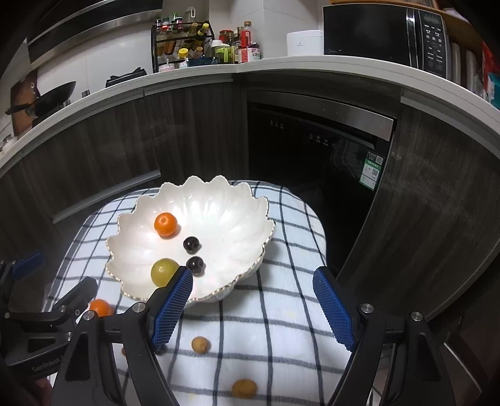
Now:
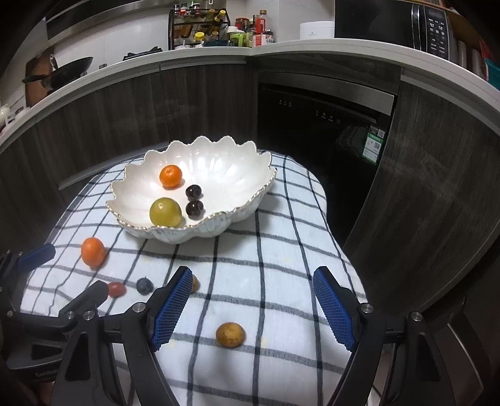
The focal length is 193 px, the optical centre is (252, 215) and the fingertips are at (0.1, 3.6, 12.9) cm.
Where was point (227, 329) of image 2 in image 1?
[242, 386]
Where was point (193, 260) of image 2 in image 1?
[201, 320]
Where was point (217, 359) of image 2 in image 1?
out of view
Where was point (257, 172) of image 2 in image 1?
[254, 219]
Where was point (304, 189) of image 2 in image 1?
[303, 229]
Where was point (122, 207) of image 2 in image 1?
[121, 266]
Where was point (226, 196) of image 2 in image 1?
[225, 245]
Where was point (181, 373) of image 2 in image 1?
out of view
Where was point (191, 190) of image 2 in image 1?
[189, 244]
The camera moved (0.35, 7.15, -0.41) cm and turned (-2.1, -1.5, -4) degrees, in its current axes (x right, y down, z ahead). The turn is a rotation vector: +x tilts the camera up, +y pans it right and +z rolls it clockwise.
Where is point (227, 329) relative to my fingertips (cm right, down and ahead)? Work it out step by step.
Match in image 1: (242, 386)
Lens distortion: too large to triangulate
Depth ≈ 15.7 cm
Right of the camera ≈ -2.3 cm
Down from the camera ≈ 10.7 cm
Offset = (right, down, depth) - fingertips = (-2.3, 10.7, 15.7) - (0.1, 3.6, 12.9) = (-2.4, 7.1, 2.8) cm
Between the fingers? no
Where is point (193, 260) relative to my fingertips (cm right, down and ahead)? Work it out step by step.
Match in image 1: (201, 320)
Lens distortion: too large to triangulate
Depth ≈ 24.3 cm
Right of the camera ≈ -7.8 cm
Down from the camera ≈ 6.0 cm
Offset = (right, down, depth) - fingertips = (-7.8, 6.0, 24.3) - (0.1, 3.6, 12.9) = (-7.9, 2.4, 11.4) cm
Between the fingers? no
